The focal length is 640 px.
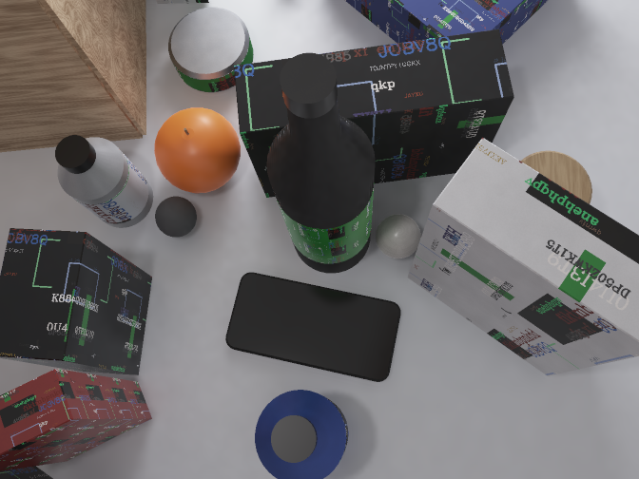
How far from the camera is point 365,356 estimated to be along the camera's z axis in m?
0.582

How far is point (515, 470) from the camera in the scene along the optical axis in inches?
21.90

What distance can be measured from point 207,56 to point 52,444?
1.281 feet

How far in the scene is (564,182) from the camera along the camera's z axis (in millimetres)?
479

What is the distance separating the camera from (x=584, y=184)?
47.8 centimetres

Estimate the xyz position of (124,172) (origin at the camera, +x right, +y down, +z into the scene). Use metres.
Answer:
(-0.174, -0.060, 0.565)

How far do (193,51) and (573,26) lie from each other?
1.301ft

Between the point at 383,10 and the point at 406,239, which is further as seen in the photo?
the point at 383,10

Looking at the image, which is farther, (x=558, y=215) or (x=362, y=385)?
(x=362, y=385)

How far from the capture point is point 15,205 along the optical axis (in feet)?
2.141

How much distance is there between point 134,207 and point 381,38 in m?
0.313

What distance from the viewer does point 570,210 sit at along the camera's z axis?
1.289 feet

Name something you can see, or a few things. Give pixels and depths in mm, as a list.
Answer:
- bottle (103,181): 551 mm
- ball (176,217): 598 mm
- box (395,103): 492 mm
- phone (314,326): 592 mm

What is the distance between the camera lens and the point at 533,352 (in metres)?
0.537

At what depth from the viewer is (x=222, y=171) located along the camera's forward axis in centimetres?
59.4

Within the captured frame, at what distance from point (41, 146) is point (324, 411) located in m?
0.423

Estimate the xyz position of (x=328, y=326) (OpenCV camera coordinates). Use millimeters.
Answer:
(8, 81, 592)

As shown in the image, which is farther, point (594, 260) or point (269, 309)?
point (269, 309)
